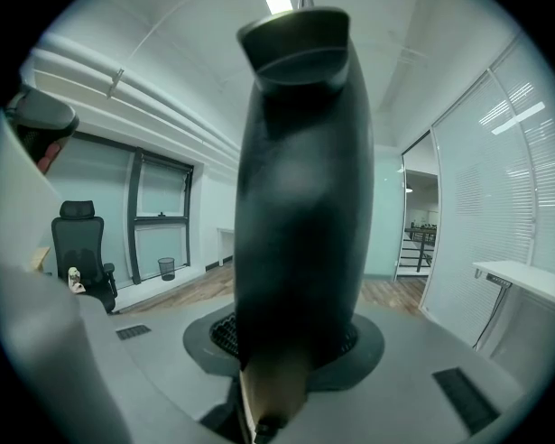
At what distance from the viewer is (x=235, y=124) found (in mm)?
2419

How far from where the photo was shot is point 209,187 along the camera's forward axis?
2.160m

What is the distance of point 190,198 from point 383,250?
3464mm

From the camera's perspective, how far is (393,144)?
1934 millimetres

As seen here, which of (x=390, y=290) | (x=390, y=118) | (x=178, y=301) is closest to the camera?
(x=178, y=301)

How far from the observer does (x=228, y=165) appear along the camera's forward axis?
8.290 feet

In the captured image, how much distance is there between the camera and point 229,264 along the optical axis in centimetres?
266.1

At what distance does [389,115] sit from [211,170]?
3742 millimetres

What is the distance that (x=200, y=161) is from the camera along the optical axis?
1.931m

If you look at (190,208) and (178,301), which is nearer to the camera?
(178,301)

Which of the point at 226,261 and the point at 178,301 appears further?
the point at 226,261

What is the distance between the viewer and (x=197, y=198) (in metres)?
2.026

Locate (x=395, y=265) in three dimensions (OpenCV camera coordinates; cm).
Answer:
(215.7, 80.7, 194.3)

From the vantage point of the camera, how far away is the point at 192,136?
5.066 ft

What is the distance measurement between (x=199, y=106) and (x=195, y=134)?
651 mm

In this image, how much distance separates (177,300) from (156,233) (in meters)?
1.001

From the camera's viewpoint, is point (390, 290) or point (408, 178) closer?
point (390, 290)

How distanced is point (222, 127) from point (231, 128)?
27.8 centimetres

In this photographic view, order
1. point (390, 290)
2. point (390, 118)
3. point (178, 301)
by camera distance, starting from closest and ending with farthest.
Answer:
point (178, 301), point (390, 290), point (390, 118)

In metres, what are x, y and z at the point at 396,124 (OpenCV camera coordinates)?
(2.319, -1.946, 1.785)

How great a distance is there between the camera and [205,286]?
1731 mm

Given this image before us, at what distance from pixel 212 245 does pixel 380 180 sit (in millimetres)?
3227

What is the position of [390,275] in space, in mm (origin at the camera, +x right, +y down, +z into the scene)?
(2082, 1002, 1978)
